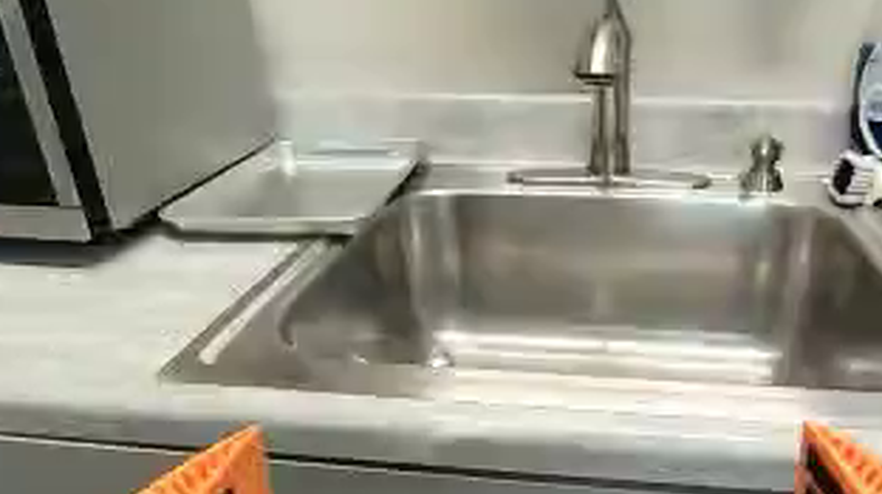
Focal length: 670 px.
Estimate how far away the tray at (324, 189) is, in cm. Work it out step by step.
Real span ≈ 23.5 cm
Edges: (193, 189), (397, 189)
Span in the image = 397 - 193 = 204 px
Depth = focal length × real span / span in the image = 670 × 23.5 / 204 = 77.2 cm
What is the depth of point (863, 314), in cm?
67.3
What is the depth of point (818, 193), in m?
0.831
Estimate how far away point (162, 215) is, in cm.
71.2
